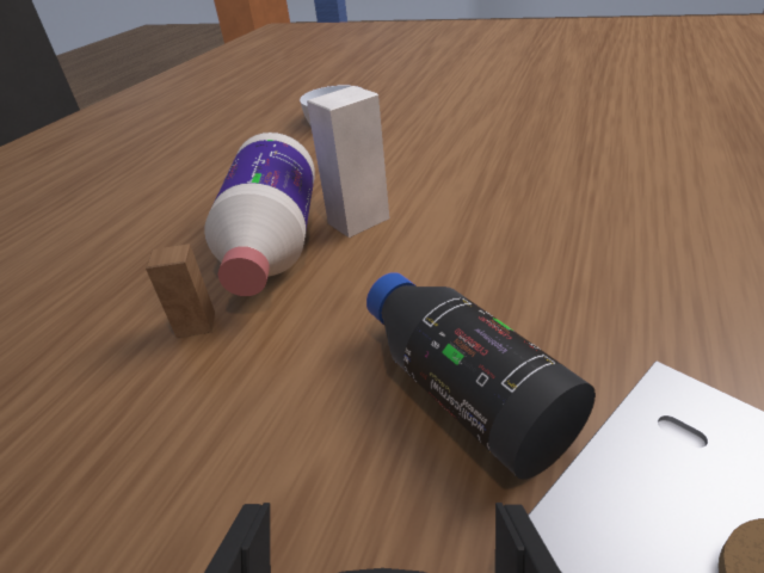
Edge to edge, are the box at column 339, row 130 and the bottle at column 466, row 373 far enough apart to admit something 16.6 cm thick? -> no
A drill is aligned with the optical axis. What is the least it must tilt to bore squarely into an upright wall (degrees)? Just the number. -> 37
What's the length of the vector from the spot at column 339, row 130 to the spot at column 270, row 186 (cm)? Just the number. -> 6.3
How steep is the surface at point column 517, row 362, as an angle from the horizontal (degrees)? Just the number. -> 3
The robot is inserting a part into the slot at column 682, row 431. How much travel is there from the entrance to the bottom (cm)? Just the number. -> 0.3
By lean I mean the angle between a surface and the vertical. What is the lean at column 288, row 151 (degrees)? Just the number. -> 54
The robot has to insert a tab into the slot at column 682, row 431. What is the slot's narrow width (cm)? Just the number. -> 0.9
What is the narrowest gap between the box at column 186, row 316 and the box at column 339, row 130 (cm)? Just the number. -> 12.1
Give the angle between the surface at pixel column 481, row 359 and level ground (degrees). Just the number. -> 24
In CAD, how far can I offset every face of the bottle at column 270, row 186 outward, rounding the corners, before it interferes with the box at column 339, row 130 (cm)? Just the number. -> 0.9
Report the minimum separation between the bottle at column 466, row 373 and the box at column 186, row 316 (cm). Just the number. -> 10.5
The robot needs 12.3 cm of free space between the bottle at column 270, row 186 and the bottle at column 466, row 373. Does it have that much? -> no
